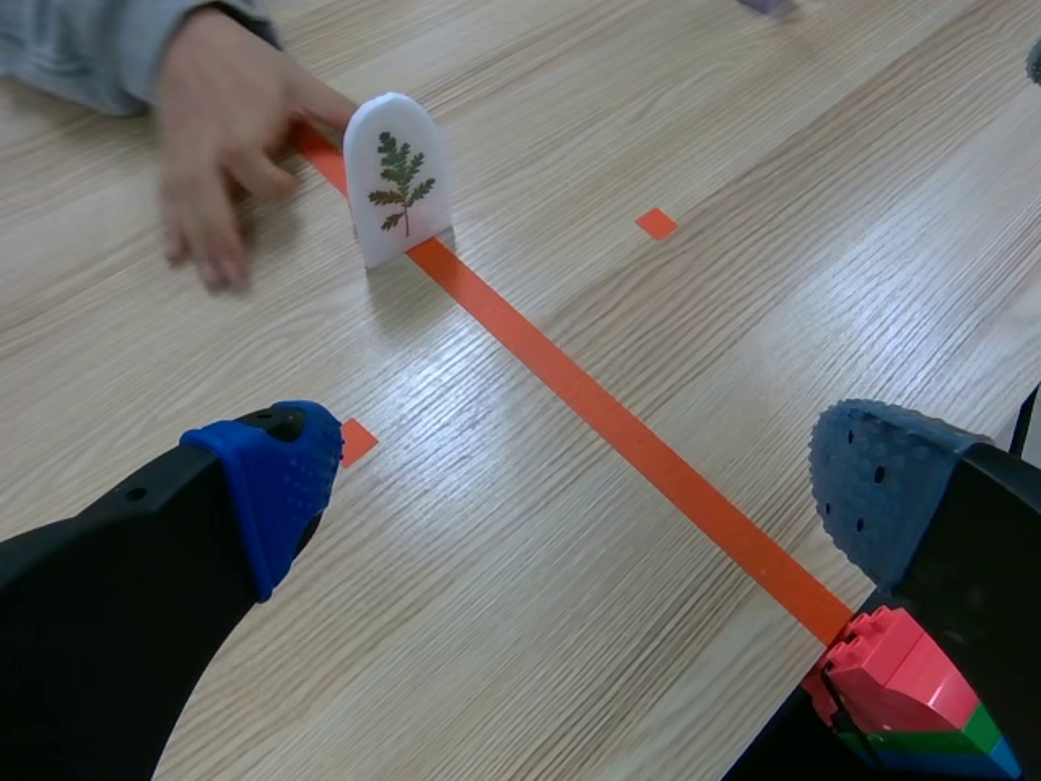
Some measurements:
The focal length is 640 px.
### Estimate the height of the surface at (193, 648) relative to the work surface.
It's 18.7 cm up.

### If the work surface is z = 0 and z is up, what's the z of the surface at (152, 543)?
Its height is 20.2 cm.

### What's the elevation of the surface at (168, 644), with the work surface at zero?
Its height is 19.2 cm.

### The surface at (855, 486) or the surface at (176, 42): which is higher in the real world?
The surface at (855, 486) is higher.

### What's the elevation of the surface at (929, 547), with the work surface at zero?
It's 19.3 cm up.

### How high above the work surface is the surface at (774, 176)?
It's 0.0 cm up.

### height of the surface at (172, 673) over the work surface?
It's 18.9 cm up.

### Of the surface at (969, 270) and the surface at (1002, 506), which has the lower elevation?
The surface at (969, 270) is lower.

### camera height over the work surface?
It's 27.6 cm up.

